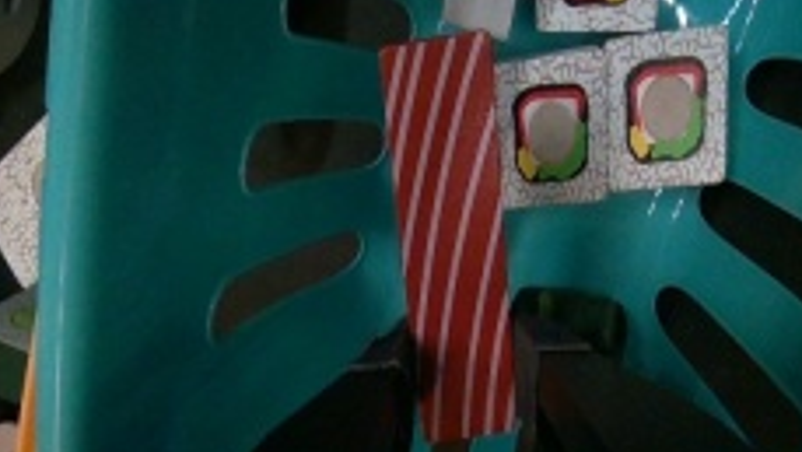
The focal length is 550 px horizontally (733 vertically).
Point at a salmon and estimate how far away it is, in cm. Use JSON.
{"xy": [453, 215], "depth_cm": 12.6}
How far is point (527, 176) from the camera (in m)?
0.173
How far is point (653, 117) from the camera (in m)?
0.163
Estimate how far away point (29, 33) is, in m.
0.222
